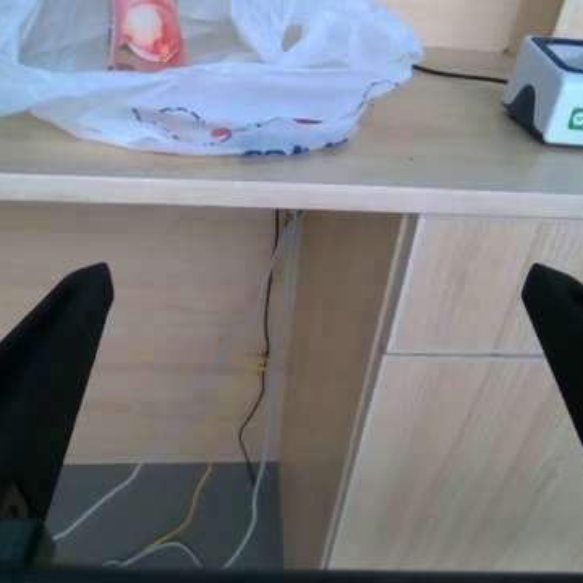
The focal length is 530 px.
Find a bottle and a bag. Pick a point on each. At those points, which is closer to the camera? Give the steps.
Bottle: pixel (148, 49), depth ≈ 43.3 cm
Bag: pixel (133, 107), depth ≈ 35.8 cm
Comparison: 35.8 < 43.3
Answer: bag
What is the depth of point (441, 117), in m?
0.477
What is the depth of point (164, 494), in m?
1.186
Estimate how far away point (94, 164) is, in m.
0.363
